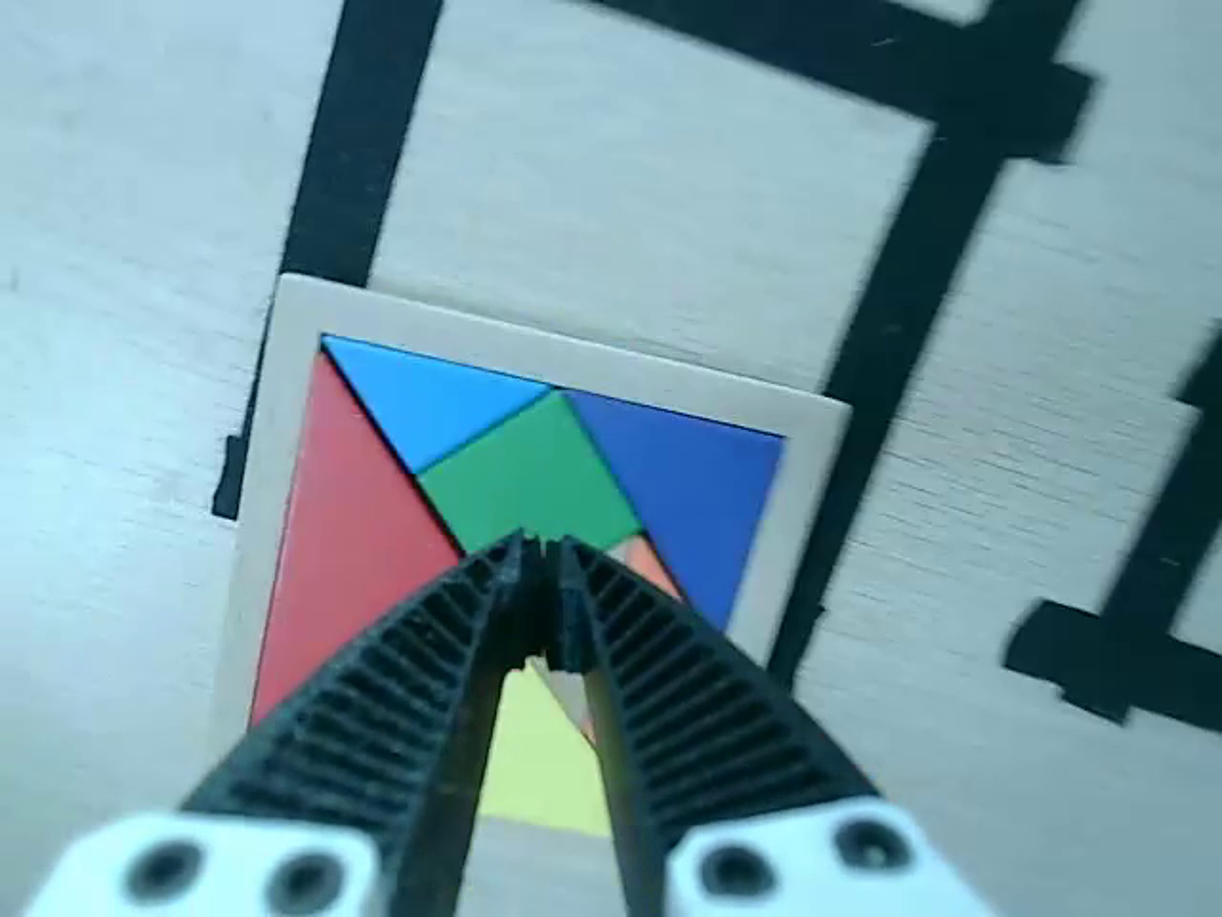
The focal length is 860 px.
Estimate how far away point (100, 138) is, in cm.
18.2
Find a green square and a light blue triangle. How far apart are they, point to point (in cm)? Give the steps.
Green square: pixel (531, 476), depth ≈ 18.6 cm
Light blue triangle: pixel (430, 405), depth ≈ 18.5 cm
Offset in the image plane ≈ 2.6 cm
Depth offset = 18.6 - 18.5 = 0.1 cm
Total distance = sqrt(offset in the image plane^2 + depth offset^2) = sqrt(2.6^2 + 0.1^2) = 2.6 cm
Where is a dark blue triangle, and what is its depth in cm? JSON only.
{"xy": [694, 476], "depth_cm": 18.5}
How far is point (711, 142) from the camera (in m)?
0.178
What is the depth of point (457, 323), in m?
0.184
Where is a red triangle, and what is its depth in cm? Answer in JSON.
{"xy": [363, 545], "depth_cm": 19.2}
